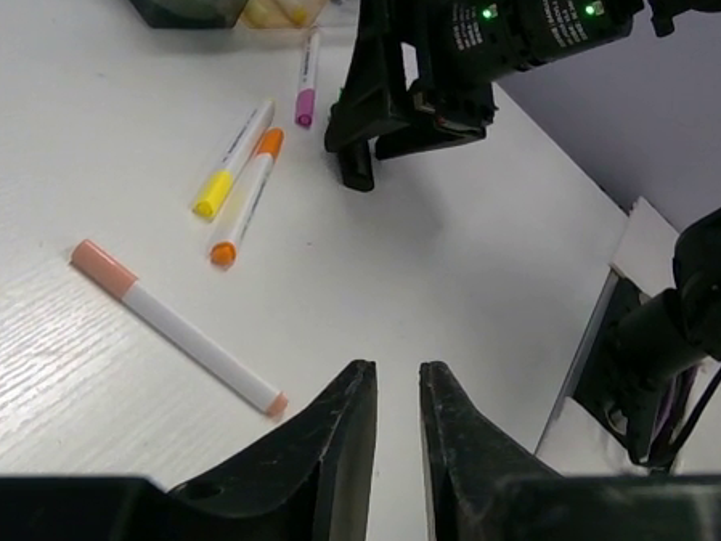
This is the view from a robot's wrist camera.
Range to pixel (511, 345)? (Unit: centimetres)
44.2 centimetres.
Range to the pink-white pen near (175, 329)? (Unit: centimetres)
30.7 centimetres.
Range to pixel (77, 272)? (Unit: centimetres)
30.4 centimetres.
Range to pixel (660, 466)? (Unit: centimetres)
45.2 centimetres.
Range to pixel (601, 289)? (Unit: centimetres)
56.2 centimetres.
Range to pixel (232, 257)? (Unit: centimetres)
34.9 centimetres.
